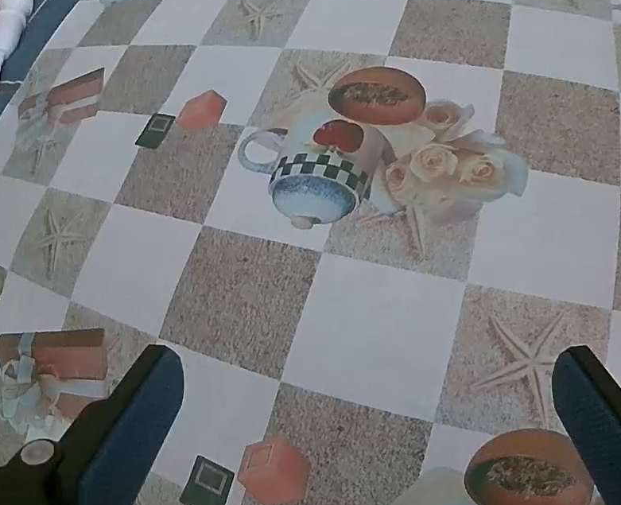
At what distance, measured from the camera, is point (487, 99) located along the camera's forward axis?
23.2 cm

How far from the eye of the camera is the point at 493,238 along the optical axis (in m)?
0.20

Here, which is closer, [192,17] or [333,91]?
[333,91]

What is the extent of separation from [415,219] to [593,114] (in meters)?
0.11

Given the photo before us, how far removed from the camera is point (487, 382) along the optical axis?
182 millimetres

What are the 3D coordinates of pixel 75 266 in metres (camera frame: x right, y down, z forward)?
(-0.135, 0.010, 0.258)

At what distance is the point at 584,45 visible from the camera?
0.23m

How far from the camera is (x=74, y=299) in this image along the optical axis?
250 mm

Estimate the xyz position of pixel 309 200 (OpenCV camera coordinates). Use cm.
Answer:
(0.0, -2.5, 23.5)

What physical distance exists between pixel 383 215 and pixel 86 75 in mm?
259

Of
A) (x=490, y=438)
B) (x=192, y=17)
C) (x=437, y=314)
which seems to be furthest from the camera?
(x=192, y=17)

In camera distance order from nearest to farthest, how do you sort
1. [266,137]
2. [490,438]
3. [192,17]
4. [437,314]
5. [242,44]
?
[490,438], [437,314], [266,137], [242,44], [192,17]

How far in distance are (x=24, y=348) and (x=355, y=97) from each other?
0.24m

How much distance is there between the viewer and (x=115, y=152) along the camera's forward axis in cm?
28.4

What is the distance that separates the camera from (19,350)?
0.811ft

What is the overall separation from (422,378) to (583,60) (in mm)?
194

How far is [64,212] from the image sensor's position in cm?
27.7

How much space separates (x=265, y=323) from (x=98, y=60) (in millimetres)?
254

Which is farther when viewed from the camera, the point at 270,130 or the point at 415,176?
the point at 270,130

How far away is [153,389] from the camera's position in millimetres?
99

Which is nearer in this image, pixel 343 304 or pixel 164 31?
pixel 343 304

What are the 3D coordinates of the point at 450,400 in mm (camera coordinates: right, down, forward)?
(55, 60, 184)

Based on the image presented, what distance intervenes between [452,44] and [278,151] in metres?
0.12
